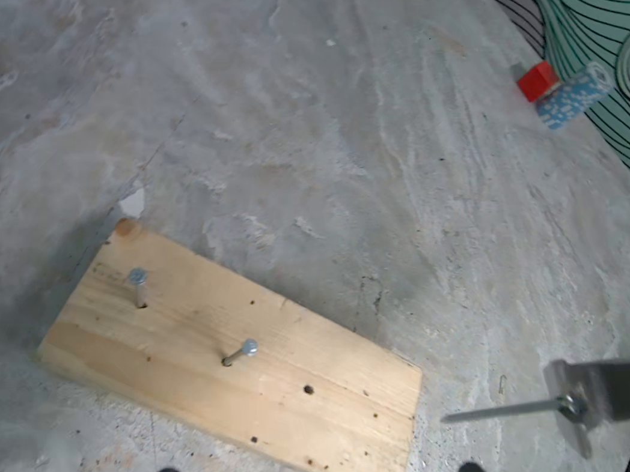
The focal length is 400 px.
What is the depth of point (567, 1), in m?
0.560
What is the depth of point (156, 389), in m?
0.200
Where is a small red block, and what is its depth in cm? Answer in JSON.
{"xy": [540, 78], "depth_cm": 48.5}
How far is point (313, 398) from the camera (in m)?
0.228
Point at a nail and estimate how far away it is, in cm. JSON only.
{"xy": [248, 350], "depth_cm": 18.4}
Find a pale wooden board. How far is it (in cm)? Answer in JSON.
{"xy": [152, 353], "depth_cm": 20.5}
